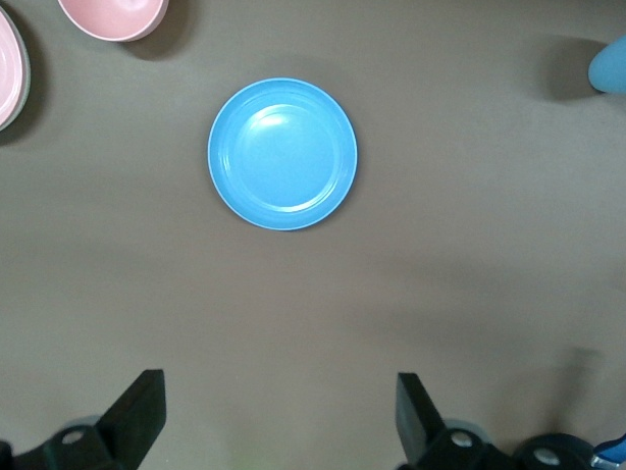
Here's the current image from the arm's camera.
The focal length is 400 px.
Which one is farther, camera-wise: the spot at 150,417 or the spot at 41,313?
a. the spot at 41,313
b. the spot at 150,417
a. the spot at 41,313

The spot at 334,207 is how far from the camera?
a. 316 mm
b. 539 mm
b. 539 mm

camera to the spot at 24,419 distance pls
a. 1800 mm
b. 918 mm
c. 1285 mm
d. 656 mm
d. 656 mm

